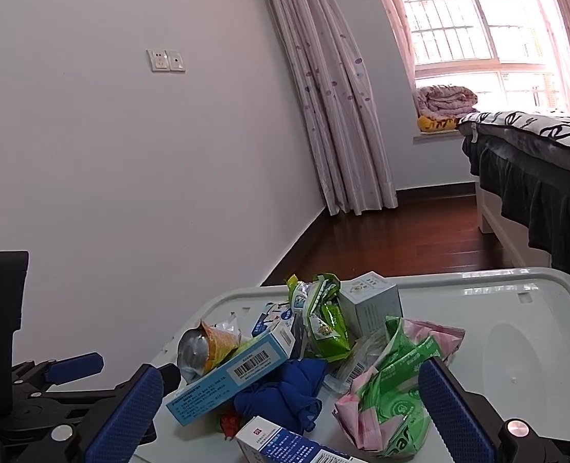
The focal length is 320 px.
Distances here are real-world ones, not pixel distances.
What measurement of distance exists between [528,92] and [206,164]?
2.302 meters

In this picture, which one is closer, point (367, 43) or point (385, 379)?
point (385, 379)

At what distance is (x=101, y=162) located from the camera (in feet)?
2.195

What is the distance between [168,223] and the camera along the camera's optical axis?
34.00 inches

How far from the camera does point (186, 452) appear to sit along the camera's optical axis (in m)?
0.265

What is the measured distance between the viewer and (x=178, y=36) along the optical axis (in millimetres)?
962

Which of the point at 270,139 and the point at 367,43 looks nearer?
the point at 270,139

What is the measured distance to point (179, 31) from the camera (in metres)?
0.964

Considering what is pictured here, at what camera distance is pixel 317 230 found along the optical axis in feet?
6.363

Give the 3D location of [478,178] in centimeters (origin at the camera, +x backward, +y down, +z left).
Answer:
(-126.0, -27.6, -88.5)

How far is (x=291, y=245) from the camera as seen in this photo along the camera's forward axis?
1.607 metres

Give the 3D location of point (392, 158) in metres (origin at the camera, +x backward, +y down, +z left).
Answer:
(-2.039, -0.511, -0.721)

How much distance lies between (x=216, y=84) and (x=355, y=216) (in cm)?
129.9

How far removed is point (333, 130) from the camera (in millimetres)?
1986

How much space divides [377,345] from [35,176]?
69.3 centimetres

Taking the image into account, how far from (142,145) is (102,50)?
0.318m

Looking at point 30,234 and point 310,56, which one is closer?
point 30,234

